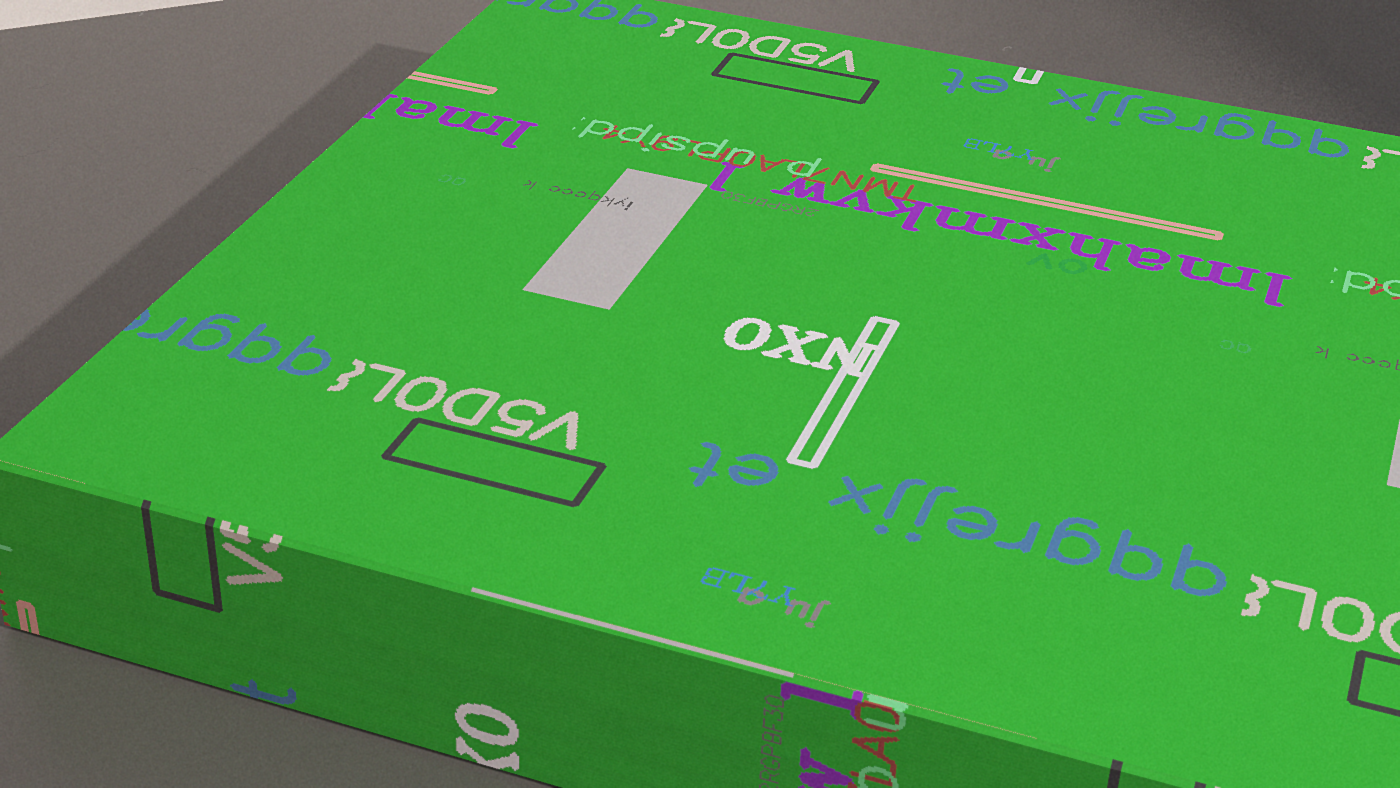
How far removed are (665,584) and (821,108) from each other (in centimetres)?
13.9

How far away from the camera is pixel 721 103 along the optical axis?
0.40 metres

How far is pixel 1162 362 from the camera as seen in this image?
1.083 ft

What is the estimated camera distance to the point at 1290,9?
1.684 feet

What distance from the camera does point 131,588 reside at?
0.30 m

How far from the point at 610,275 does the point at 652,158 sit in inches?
1.56

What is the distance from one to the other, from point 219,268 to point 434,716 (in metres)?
0.09

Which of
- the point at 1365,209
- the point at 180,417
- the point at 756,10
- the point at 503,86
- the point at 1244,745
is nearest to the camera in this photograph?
the point at 1244,745

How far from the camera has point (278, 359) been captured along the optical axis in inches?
12.74

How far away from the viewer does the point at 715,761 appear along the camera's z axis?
0.28 m

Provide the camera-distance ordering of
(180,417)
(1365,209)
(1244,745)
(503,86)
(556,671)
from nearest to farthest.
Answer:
(1244,745)
(556,671)
(180,417)
(1365,209)
(503,86)

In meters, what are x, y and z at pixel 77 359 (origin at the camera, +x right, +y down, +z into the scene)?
(-0.106, -0.006, 0.377)

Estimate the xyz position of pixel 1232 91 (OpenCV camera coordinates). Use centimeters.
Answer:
(11.5, -6.5, 47.6)

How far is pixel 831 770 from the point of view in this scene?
10.82 inches

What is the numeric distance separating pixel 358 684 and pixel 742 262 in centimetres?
9.6

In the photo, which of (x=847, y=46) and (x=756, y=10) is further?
(x=756, y=10)

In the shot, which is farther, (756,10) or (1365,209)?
(756,10)

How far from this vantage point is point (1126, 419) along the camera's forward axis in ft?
1.04

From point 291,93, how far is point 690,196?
5.10 inches

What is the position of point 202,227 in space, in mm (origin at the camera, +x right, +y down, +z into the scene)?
(-93, -31, 415)

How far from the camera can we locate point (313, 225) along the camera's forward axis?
356 mm

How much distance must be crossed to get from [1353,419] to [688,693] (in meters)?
0.11
